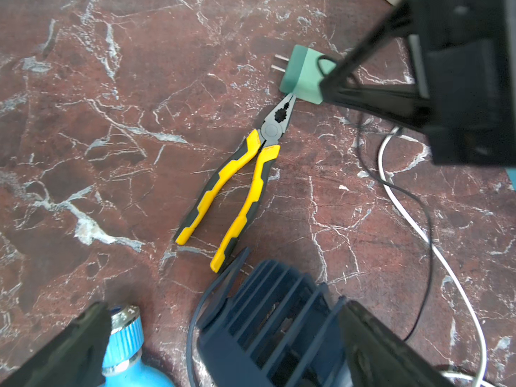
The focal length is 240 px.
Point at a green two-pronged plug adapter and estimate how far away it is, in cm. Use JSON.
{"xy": [302, 79], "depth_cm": 23.3}
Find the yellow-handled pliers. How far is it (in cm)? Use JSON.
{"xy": [259, 144], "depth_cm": 22.9}
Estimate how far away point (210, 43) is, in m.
0.270
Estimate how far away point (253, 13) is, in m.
0.279
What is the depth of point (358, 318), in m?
0.083
